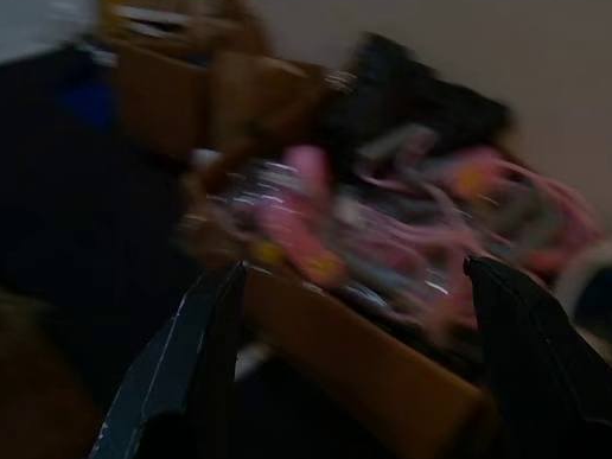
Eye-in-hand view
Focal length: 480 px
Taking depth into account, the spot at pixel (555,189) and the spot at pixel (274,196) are 0.394 m apart.
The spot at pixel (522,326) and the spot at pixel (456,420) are 0.531 m apart.
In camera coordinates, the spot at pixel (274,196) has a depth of 0.604 m.
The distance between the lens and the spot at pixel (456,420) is 0.557 m.
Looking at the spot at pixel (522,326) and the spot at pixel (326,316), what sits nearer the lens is the spot at pixel (522,326).
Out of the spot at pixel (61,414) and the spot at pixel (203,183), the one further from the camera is the spot at pixel (203,183).
